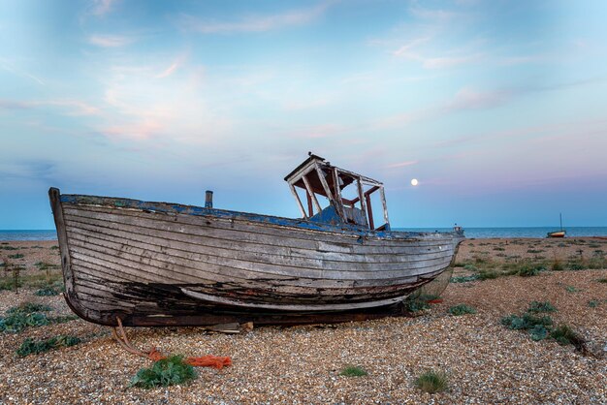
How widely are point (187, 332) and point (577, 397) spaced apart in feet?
21.7

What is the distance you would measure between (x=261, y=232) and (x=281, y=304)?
1.57m

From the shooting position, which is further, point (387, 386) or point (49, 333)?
point (49, 333)

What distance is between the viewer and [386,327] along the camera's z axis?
28.4ft

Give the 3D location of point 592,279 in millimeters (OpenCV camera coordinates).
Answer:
(10128, 2697, 13773)

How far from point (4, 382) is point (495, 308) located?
10.6 metres

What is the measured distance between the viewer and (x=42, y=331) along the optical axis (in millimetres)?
8547

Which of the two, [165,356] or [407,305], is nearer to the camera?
[165,356]

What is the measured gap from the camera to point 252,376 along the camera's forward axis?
5812 mm

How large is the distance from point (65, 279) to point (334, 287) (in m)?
4.86

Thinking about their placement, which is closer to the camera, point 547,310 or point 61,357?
point 61,357

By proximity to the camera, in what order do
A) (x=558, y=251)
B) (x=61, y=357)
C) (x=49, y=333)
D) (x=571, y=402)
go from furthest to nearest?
(x=558, y=251), (x=49, y=333), (x=61, y=357), (x=571, y=402)

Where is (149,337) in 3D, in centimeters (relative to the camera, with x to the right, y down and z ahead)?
(-301, 265, 770)

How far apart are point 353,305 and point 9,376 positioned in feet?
19.9

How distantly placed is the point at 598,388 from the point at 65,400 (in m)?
7.01

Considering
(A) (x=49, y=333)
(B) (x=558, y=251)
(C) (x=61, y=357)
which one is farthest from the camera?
(B) (x=558, y=251)

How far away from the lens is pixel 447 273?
12.8 meters

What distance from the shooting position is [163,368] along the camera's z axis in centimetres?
563

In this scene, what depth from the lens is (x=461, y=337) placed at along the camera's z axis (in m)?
7.79

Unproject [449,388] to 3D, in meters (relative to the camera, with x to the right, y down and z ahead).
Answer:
(2.01, 2.56, 5.42)

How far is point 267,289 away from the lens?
729cm

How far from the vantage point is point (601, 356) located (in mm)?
6613

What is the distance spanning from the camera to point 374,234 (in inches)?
338
